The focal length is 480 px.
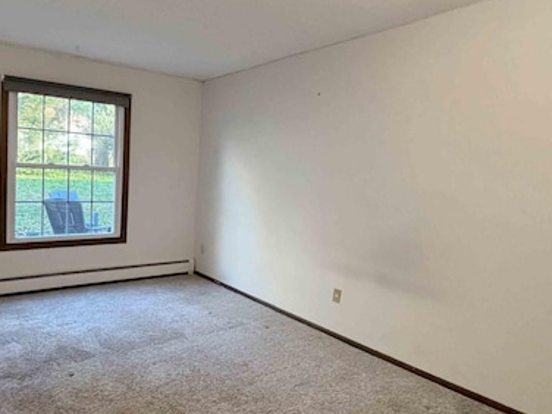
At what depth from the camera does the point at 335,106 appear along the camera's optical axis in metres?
4.04

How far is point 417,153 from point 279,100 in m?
1.61

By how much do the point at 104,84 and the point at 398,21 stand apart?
9.55 feet

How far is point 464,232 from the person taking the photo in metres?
3.15

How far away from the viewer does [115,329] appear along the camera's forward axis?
3615 millimetres

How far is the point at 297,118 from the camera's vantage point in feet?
14.4

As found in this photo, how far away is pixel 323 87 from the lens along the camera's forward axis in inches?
164

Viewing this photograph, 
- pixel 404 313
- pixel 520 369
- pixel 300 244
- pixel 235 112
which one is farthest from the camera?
pixel 235 112

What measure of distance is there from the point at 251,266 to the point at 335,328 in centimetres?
127

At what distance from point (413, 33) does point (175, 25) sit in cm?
169

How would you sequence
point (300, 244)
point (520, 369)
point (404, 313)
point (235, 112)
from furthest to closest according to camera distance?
point (235, 112) → point (300, 244) → point (404, 313) → point (520, 369)

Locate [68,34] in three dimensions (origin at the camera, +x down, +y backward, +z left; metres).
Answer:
(-1.40, -3.94, 1.71)

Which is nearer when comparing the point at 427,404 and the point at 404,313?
the point at 427,404

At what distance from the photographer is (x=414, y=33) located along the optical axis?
3.51m

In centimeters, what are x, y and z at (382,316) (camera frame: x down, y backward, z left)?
(83, -360, -78)

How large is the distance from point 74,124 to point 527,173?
4.01 meters

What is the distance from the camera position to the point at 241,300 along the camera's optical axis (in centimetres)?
478

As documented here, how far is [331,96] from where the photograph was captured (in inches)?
161

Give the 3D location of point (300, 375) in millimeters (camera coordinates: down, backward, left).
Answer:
(1124, -3105, -156)

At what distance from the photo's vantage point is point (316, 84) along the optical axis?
166 inches

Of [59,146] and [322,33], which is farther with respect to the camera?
[59,146]

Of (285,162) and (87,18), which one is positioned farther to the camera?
(285,162)

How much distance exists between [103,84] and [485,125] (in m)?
3.58
